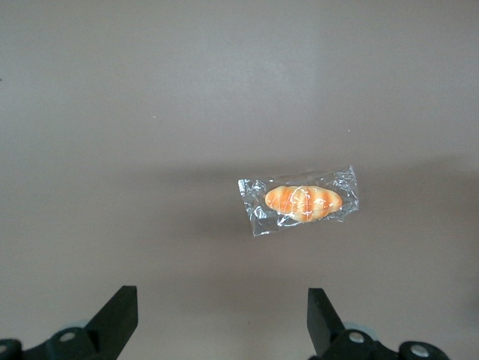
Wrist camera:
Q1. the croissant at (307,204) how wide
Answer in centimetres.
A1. 6.1 centimetres

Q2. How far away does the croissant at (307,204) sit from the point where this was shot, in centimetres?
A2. 49.3 centimetres

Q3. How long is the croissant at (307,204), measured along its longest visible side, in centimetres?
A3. 13.1 centimetres

